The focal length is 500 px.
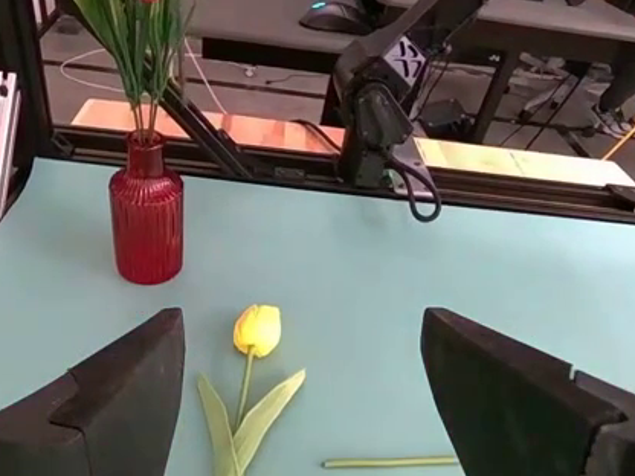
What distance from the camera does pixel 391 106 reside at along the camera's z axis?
0.50m

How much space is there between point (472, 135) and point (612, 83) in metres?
1.23

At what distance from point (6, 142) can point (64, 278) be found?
153 millimetres

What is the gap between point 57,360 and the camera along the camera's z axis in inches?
13.54

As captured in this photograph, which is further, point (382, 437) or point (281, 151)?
point (281, 151)

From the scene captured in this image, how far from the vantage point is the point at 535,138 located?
3.02m

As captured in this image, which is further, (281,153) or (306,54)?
(306,54)

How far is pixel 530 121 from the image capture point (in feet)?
10.64

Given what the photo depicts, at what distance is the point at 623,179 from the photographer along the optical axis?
737 millimetres

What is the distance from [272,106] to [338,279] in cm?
218.4

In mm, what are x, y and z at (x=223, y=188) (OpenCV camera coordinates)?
(-105, -55, 543)

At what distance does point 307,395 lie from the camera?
0.37 m

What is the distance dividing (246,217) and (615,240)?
42.5 cm

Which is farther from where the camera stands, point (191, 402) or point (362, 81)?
point (362, 81)

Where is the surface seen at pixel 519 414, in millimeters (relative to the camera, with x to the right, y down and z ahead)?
(29, 26, 76)

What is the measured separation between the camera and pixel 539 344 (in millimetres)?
452

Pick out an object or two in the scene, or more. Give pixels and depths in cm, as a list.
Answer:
- red vase (145, 212): 37.1 cm
- yellow tulip (255, 331): 36.3 cm

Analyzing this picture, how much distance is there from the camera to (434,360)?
10.3 centimetres
